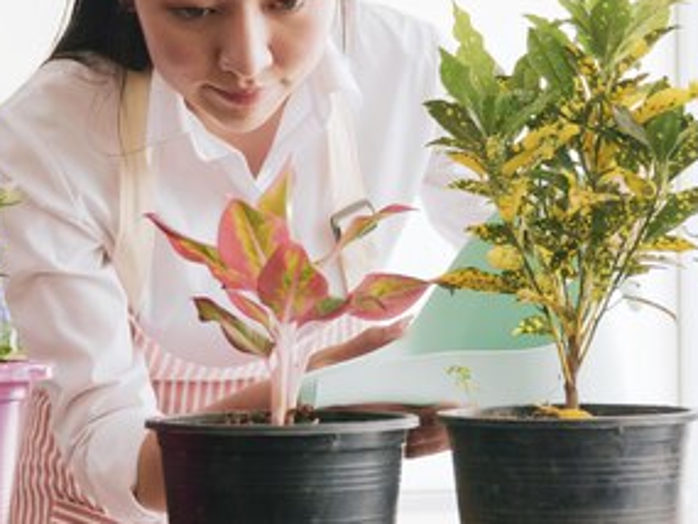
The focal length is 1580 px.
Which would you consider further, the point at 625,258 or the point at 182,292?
the point at 182,292

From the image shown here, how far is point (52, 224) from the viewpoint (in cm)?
145

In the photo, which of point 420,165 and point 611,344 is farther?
point 420,165

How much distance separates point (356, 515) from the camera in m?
0.82

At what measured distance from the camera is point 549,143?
2.91ft

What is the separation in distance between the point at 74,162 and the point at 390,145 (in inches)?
15.0

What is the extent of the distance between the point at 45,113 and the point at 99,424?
0.32 metres

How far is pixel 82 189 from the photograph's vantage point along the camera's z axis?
1.46 meters

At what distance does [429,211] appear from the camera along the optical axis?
1850 millimetres

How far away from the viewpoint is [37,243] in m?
1.42

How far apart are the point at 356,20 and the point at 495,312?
1.91 ft

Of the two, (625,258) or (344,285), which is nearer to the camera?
(625,258)

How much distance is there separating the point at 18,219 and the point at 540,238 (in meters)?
0.66

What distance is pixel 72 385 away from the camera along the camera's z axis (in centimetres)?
134

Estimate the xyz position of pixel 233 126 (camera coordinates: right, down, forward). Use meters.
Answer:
(-0.10, -0.12, 1.37)

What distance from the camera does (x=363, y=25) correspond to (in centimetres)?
167

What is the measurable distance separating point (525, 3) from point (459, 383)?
2.73 meters

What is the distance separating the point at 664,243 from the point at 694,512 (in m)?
2.67

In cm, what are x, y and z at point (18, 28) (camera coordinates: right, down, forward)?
(-71, -50, 342)

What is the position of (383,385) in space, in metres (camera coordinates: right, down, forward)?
(0.02, 0.08, 1.01)

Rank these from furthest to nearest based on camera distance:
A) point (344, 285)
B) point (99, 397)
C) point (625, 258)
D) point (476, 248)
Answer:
point (344, 285)
point (99, 397)
point (476, 248)
point (625, 258)

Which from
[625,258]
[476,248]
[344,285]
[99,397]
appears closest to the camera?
[625,258]

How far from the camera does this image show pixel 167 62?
128 centimetres
